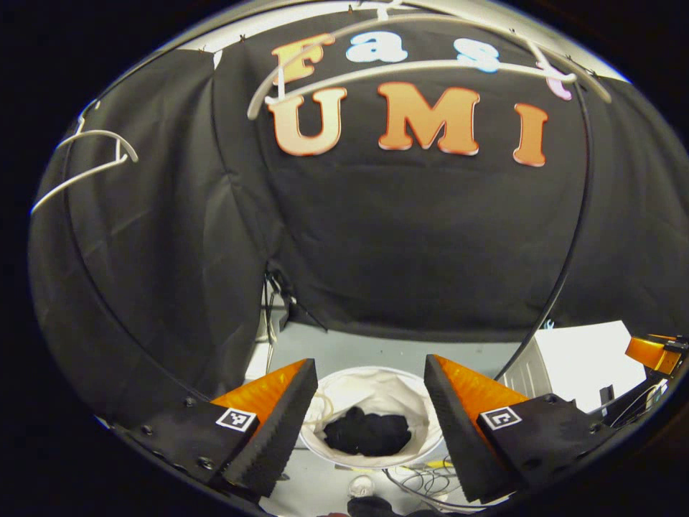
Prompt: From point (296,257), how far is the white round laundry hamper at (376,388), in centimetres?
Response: About 78.8 centimetres.

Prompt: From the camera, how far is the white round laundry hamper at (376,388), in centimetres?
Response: About 61.1 centimetres.

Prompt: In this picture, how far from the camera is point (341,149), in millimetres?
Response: About 780 millimetres.

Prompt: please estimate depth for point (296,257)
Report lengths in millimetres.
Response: About 1151 millimetres.

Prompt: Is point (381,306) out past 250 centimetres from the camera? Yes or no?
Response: No.

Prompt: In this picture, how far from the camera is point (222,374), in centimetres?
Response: About 87.2 centimetres.

